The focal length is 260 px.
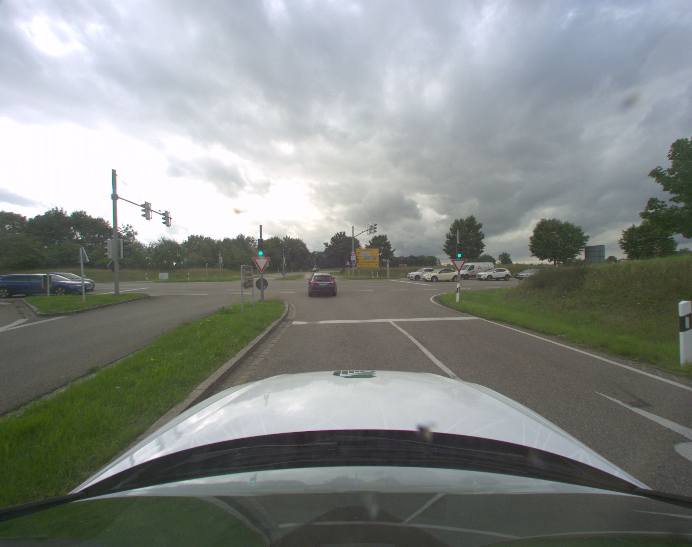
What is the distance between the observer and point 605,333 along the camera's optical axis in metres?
6.45

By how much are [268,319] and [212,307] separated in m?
6.07

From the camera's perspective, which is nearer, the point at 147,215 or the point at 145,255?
the point at 147,215

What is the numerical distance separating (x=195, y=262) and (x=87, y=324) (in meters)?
53.3

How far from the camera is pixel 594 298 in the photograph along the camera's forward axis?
8961 millimetres

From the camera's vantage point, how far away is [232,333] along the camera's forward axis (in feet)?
19.3

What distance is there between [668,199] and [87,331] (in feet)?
81.7

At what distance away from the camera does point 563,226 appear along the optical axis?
163 ft

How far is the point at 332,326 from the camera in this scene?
7.62 m

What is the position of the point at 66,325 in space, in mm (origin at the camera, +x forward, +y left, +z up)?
(8484, 9307, -1744)

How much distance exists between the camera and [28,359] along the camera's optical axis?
521 centimetres

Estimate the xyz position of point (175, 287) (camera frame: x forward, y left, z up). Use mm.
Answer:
(24419, 16591, -1442)

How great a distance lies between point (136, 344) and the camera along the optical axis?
5.94 meters

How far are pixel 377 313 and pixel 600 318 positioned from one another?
22.1 ft

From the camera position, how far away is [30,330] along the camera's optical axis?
25.9ft

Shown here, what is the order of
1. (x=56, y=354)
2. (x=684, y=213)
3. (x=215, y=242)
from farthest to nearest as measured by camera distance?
1. (x=215, y=242)
2. (x=684, y=213)
3. (x=56, y=354)

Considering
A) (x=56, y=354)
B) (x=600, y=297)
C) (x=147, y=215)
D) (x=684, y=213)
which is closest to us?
(x=56, y=354)

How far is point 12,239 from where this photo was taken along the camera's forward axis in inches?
1525

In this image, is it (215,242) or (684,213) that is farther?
(215,242)

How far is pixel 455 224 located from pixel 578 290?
4385cm

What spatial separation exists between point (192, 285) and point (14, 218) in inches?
1928

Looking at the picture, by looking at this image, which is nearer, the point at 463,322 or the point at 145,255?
the point at 463,322

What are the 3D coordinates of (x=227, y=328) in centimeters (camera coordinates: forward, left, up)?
(618, 295, -134)
